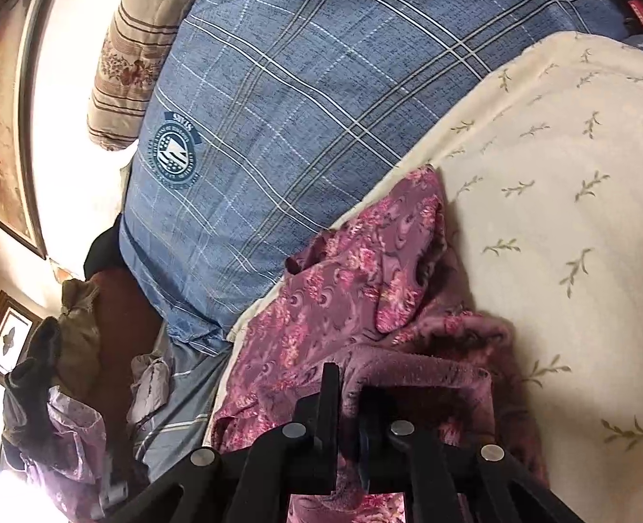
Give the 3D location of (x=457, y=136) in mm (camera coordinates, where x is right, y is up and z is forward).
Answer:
(139, 135, 267)

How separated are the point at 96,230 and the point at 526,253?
1.383 m

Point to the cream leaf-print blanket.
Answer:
(587, 215)

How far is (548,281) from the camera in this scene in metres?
0.120

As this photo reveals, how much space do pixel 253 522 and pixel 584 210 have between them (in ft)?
0.632

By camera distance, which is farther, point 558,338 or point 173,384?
point 173,384

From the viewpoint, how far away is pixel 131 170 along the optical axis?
1.836 feet

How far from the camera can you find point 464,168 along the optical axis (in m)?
0.233

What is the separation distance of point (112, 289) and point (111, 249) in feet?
0.463

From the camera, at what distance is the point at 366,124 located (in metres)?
0.319

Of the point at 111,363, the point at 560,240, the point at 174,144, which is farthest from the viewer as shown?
the point at 111,363

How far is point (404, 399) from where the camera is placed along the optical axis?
0.350 ft

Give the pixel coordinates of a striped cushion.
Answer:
[140,46]

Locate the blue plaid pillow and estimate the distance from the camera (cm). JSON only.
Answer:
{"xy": [284, 85], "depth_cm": 32.7}

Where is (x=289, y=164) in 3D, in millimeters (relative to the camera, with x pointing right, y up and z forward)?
(-44, 134, 391)

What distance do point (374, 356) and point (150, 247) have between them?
28.45 inches

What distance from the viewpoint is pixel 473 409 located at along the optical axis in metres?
0.100

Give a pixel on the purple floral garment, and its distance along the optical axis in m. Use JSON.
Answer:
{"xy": [357, 297], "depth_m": 0.255}

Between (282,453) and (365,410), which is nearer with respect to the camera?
(282,453)

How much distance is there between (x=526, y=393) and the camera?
0.338 ft

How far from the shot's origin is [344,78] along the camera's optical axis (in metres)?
0.294
